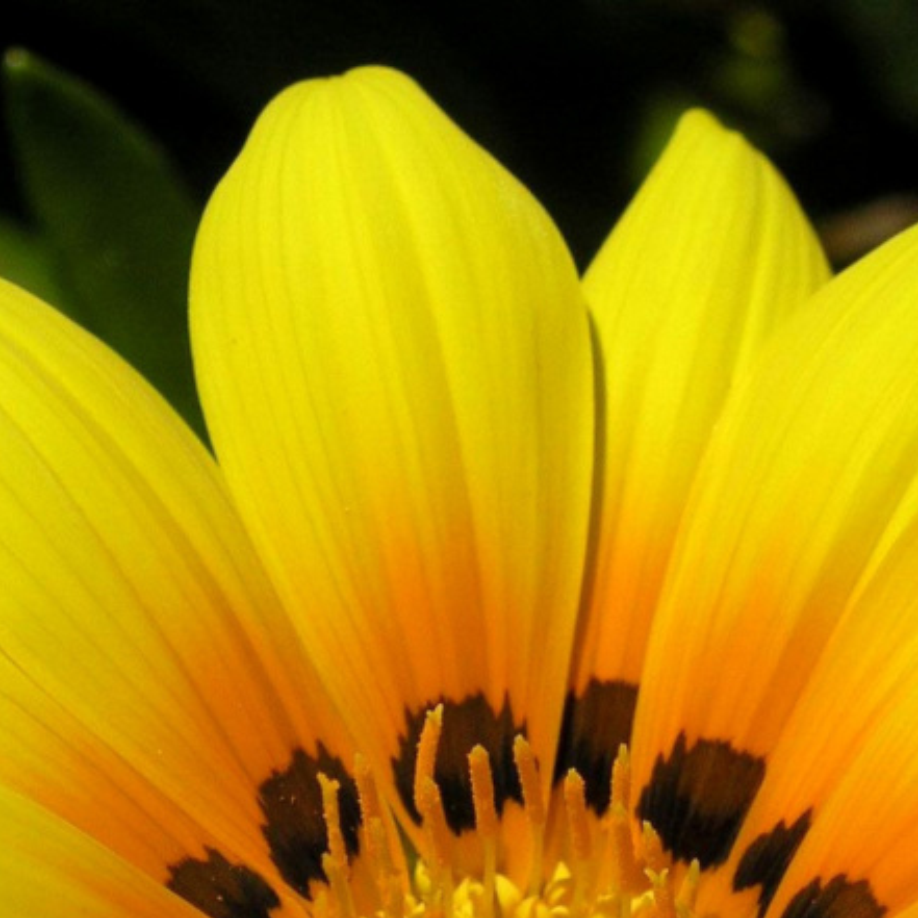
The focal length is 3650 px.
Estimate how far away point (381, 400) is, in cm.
14.5
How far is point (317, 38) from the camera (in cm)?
19.6
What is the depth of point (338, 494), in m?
0.146
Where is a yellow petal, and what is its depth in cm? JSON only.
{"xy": [404, 413], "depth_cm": 14.5}
